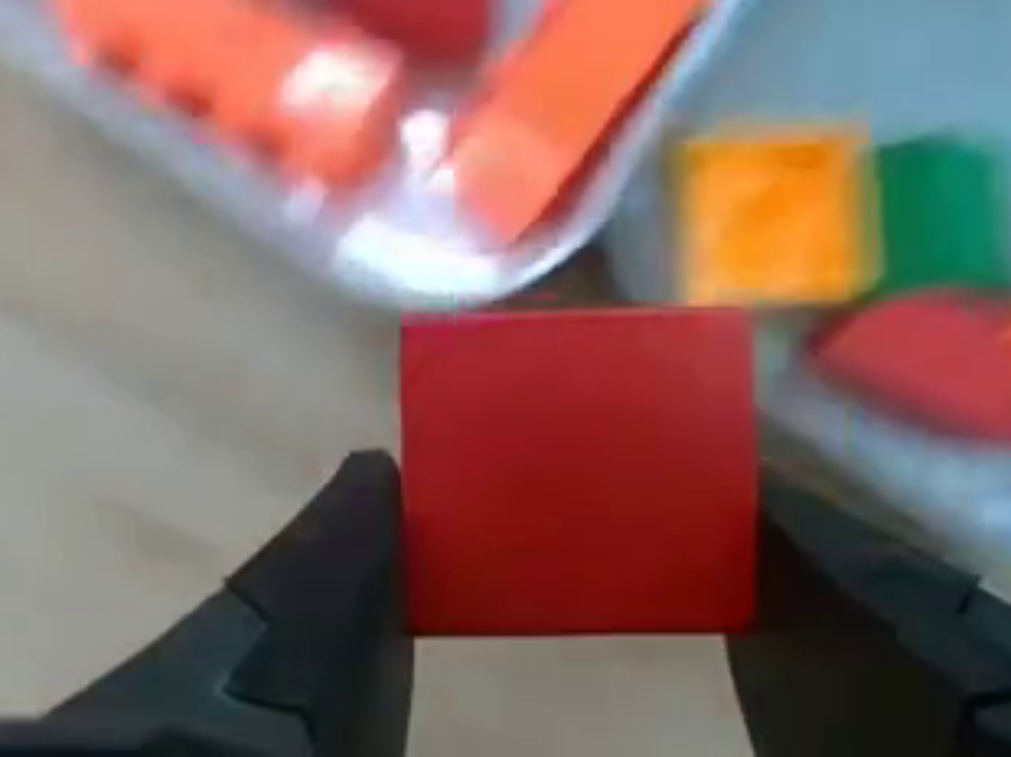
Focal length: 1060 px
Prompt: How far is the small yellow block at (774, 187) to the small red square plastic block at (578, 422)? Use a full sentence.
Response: The Euclidean distance from the small yellow block at (774, 187) to the small red square plastic block at (578, 422) measures 13 centimetres.

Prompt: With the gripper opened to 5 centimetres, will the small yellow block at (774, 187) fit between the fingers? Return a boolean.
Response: True

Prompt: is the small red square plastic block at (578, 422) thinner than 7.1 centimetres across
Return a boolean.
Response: True

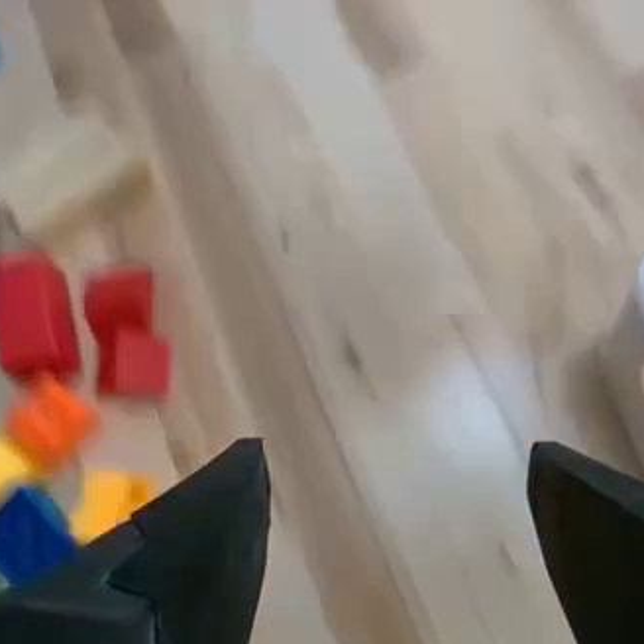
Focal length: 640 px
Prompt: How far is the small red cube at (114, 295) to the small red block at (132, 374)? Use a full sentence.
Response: The Euclidean distance from the small red cube at (114, 295) to the small red block at (132, 374) measures 4 centimetres.

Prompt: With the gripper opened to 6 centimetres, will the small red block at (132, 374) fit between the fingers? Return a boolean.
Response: True

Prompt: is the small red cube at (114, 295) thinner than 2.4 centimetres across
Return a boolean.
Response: False

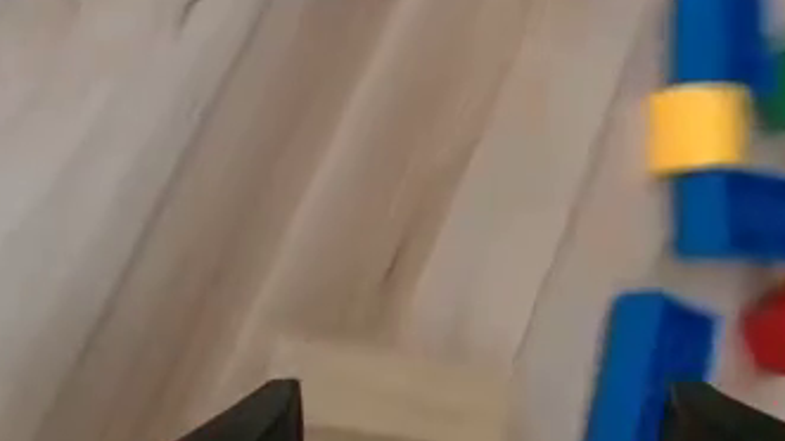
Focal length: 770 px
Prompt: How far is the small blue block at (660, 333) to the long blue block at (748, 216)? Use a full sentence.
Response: The Euclidean distance from the small blue block at (660, 333) to the long blue block at (748, 216) measures 6 centimetres.

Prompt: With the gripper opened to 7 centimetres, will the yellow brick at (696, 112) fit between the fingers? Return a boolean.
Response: True

